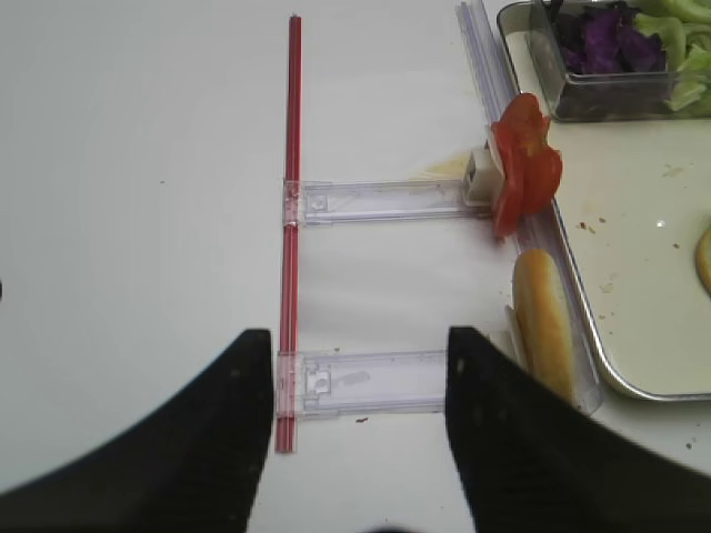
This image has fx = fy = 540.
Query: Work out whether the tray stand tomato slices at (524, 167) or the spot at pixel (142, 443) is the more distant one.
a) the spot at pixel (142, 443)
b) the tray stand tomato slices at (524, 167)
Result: b
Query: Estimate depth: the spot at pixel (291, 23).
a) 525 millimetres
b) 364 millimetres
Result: a
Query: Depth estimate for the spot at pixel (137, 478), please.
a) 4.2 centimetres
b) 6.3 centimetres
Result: b
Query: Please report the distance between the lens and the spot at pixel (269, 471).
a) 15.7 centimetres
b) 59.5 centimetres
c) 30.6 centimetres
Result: c
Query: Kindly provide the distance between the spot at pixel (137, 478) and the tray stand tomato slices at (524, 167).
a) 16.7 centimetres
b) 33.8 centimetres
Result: b
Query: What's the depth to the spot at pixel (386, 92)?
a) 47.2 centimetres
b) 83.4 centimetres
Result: a
